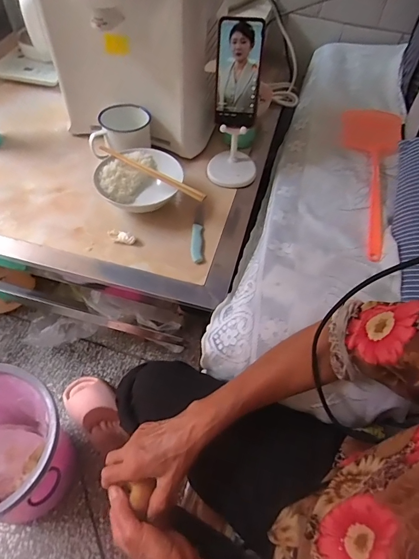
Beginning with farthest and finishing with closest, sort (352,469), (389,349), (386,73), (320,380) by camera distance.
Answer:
(386,73), (320,380), (352,469), (389,349)

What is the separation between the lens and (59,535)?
2.691 feet

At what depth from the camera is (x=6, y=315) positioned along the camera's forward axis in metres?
1.129

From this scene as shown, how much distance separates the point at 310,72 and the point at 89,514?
1211mm

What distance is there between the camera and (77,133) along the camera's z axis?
0.795m

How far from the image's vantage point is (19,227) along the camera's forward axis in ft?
2.126

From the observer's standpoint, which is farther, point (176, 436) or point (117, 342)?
point (117, 342)

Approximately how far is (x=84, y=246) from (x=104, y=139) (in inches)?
8.55

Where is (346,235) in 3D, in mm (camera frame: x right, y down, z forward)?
(244, -78, 657)

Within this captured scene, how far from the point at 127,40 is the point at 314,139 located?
0.432 m

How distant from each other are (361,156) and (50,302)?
747 millimetres

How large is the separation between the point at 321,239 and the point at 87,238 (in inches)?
16.00

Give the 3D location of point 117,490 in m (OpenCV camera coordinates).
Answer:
(-0.112, 0.256, 0.446)

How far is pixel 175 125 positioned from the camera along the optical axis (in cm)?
73.6

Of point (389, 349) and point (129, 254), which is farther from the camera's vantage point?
point (129, 254)

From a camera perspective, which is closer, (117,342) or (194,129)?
(194,129)

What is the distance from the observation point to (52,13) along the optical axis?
1.937 feet

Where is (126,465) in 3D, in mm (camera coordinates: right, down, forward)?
(-98, 219, 434)

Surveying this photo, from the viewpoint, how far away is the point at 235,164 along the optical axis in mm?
747

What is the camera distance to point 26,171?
2.444 ft

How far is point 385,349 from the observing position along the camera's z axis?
0.375m

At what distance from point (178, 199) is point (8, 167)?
363 mm

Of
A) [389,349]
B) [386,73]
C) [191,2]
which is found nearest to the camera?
[389,349]
